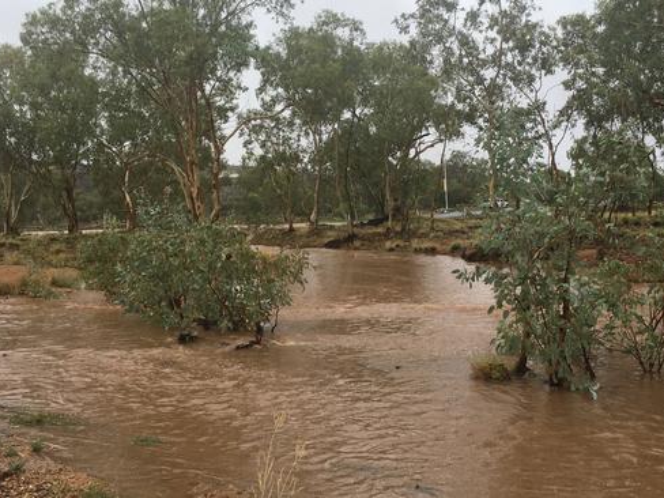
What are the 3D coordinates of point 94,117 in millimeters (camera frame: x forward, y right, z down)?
(39145, -14182, -7841)

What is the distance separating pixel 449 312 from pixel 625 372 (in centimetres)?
614

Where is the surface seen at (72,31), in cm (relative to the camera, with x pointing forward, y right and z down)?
(2641, -1045, -875)

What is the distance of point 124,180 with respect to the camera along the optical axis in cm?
4409

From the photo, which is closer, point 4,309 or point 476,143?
point 476,143

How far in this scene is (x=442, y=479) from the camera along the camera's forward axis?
18.0ft

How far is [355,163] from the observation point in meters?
48.4

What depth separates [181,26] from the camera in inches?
945

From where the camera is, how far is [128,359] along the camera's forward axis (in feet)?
33.3

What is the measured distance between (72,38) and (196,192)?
8.03 m

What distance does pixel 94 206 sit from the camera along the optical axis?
7357cm

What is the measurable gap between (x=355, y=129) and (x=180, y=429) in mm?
39961

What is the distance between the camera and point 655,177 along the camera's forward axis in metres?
8.01

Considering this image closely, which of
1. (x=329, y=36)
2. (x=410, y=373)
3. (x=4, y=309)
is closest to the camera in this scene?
(x=410, y=373)

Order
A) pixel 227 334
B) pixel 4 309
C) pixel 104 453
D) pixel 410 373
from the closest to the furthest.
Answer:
pixel 104 453 → pixel 410 373 → pixel 227 334 → pixel 4 309

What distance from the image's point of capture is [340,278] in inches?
921

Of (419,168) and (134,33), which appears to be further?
(419,168)

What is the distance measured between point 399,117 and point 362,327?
2997 cm

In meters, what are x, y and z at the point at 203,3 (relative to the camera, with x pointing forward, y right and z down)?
(25.51, -4.99, -9.53)

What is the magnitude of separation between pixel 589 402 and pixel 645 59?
18575 mm

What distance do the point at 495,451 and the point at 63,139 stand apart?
1486 inches

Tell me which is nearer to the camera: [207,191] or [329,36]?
[329,36]

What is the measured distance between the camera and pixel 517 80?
3542 cm
